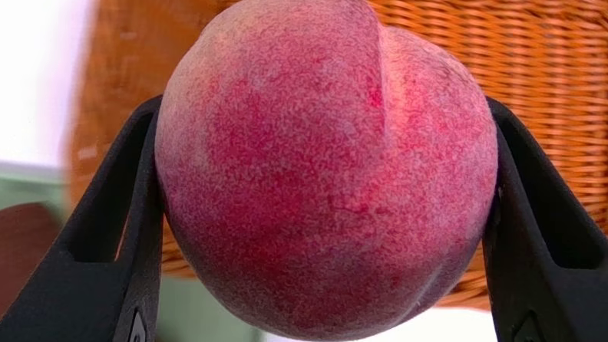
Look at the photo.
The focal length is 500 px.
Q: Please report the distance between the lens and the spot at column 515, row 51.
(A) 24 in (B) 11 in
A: B
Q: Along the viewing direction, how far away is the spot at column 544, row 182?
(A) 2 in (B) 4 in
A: B
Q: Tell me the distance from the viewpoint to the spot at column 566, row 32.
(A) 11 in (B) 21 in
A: A
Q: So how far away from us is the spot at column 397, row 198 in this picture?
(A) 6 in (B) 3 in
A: B
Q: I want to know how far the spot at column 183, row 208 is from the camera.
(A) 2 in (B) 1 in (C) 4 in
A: C
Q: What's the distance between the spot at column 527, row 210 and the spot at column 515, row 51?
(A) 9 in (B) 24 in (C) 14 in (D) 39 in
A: A
